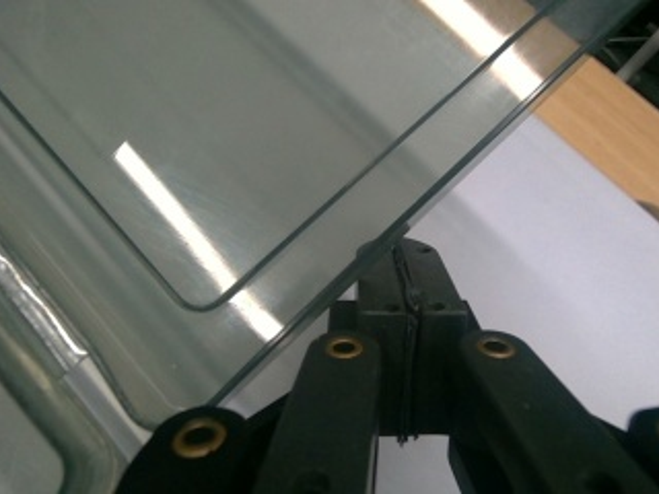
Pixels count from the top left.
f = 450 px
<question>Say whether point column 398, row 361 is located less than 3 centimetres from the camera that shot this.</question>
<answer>No.</answer>
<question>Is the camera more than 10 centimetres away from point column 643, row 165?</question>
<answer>Yes.</answer>
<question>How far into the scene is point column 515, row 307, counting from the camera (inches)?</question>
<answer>5 inches from the camera.</answer>
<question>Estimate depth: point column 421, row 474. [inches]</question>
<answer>About 4 inches.</answer>
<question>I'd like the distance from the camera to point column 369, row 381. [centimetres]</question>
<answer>Estimated at 6 centimetres.</answer>
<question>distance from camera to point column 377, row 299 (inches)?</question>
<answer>I'd estimate 3 inches.</answer>
